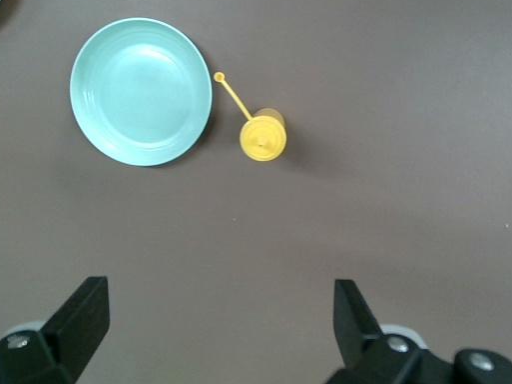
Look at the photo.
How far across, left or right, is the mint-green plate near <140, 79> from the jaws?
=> I'd say 139 mm to the left.
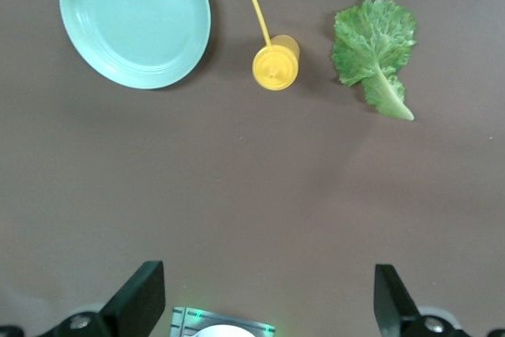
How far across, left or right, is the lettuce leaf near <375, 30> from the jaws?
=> I'd say 120 mm to the right.
